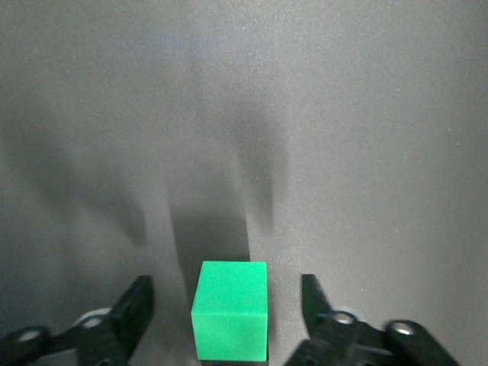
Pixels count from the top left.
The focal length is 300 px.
Prompt: The green cube closer than 2.9 centimeters to the fingertips? Reply YES or NO.
Response: NO

